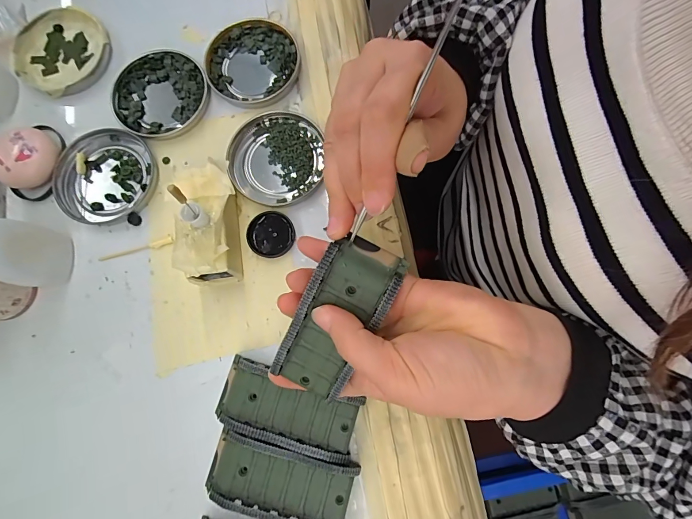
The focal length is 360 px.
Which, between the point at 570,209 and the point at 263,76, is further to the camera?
the point at 263,76

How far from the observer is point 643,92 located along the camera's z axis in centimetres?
15.6

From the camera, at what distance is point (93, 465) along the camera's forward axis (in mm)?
257

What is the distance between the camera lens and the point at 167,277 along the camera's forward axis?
10.93 inches

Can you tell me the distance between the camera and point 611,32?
0.16m

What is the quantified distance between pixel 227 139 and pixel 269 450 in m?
0.24

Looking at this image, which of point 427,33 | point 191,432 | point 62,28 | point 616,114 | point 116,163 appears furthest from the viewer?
point 62,28

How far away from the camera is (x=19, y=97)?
311 millimetres

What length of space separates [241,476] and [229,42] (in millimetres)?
341

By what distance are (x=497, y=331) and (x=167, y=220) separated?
255 millimetres

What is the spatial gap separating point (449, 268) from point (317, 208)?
0.20 metres

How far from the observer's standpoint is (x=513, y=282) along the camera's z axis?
0.826 ft

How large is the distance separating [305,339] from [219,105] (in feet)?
0.71

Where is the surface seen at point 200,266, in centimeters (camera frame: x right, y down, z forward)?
(-9.6, 0.5, 23.8)

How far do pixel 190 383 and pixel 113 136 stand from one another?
0.695 ft

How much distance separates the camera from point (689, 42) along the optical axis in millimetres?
140

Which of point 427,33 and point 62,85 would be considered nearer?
point 427,33

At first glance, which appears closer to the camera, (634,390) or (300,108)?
(634,390)

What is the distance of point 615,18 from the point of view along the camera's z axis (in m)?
0.16

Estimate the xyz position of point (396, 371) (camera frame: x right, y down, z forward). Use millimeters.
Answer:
(23, 51, 159)

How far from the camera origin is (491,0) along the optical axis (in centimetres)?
22.1

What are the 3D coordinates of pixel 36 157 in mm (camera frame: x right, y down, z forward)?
(-239, -79, 284)

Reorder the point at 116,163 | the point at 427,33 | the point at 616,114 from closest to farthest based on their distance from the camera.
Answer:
the point at 616,114, the point at 427,33, the point at 116,163
